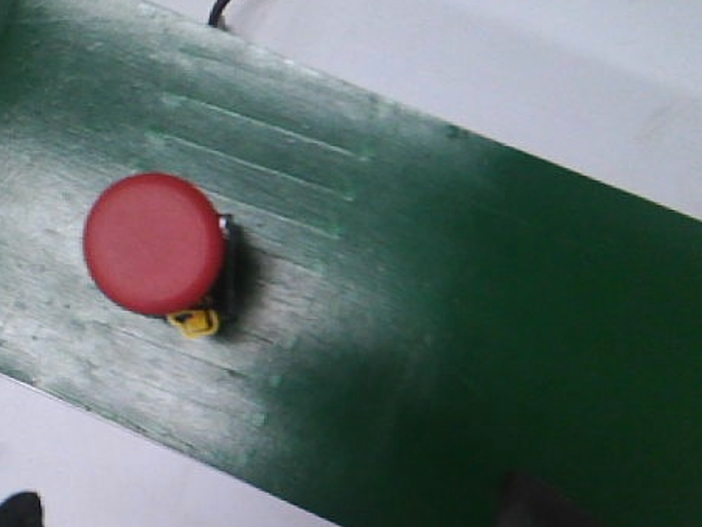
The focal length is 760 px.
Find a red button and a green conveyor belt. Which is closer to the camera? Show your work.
Red button: at (152, 241), depth ≈ 19.5 cm
Green conveyor belt: at (466, 313), depth ≈ 26.7 cm
Comparison: 19.5 < 26.7
Answer: red button
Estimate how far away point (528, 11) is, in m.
0.335
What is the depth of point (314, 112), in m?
0.271
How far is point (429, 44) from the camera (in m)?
0.337
